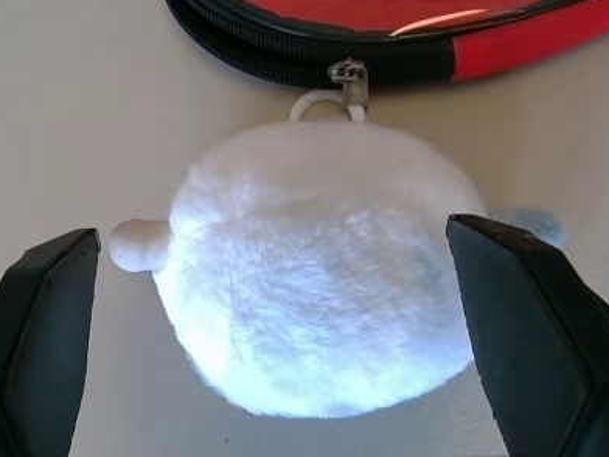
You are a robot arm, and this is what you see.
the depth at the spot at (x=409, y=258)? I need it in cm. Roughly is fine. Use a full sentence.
Seen from the camera, the spot at (x=409, y=258) lies at a depth of 14 cm.
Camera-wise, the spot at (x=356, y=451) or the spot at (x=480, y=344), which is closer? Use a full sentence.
In this photo, of the spot at (x=356, y=451) and the spot at (x=480, y=344), the one closer to the camera is the spot at (x=480, y=344).
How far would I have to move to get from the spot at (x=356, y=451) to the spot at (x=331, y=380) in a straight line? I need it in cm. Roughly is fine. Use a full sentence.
The spot at (x=356, y=451) and the spot at (x=331, y=380) are 5 cm apart.
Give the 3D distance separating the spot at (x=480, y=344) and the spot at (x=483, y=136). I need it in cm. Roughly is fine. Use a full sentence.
distance from the spot at (x=480, y=344) to the spot at (x=483, y=136) is roughly 11 cm
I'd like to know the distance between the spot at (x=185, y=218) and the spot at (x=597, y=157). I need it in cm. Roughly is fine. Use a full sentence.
distance from the spot at (x=185, y=218) to the spot at (x=597, y=157) is roughly 13 cm
